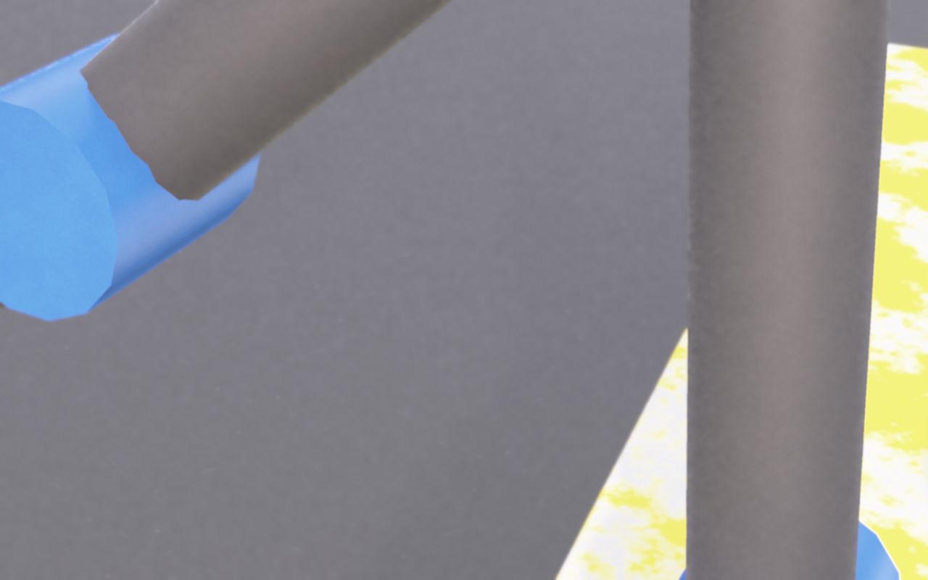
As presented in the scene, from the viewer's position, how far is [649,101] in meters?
3.632

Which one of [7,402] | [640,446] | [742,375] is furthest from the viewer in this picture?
[7,402]

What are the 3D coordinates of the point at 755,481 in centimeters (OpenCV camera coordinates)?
(8.9, 5.9, 51.5)

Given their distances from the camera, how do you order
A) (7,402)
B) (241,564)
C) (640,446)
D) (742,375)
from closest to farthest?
(742,375), (640,446), (241,564), (7,402)

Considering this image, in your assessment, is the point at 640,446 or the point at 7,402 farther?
the point at 7,402

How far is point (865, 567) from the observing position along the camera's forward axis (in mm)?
567

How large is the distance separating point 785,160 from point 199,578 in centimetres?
175.1

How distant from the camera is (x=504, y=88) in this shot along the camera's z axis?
3.663 metres

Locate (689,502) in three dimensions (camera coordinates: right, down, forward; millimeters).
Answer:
(73, 69, 543)

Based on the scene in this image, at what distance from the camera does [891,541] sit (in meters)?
0.796

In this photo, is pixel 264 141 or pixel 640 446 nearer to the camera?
pixel 264 141

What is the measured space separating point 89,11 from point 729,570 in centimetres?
367.2

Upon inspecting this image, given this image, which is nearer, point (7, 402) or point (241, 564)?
point (241, 564)

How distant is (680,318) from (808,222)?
231.6cm

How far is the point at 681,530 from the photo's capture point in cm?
79.6

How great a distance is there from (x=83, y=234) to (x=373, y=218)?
100.55 inches

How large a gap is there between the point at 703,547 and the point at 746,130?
5.72 inches

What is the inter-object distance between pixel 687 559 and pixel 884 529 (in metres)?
0.281

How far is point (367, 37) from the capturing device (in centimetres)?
48.9

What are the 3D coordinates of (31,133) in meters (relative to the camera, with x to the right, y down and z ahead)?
(-0.129, -0.047, 0.502)

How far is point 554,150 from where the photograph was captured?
11.072ft

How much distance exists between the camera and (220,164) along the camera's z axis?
52.0 cm

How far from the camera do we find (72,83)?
1.700 feet
